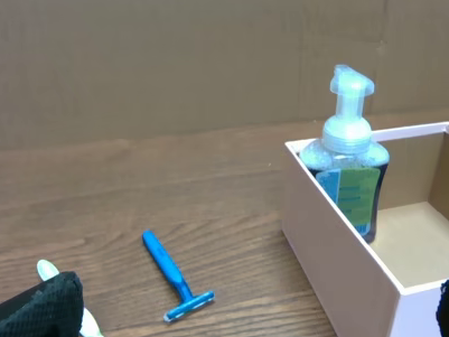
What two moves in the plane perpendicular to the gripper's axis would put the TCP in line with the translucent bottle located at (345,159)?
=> right 70 millimetres / down 62 millimetres
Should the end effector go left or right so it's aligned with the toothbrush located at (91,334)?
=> left
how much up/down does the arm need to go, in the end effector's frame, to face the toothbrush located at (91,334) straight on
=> down 160 millimetres
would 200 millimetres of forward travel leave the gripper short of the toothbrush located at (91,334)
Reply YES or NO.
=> NO
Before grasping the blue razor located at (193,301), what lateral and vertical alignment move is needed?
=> left 57 millimetres / down 159 millimetres
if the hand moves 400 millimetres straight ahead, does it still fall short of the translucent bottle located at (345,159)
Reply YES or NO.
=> NO
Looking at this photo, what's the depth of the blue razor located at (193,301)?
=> 294 millimetres
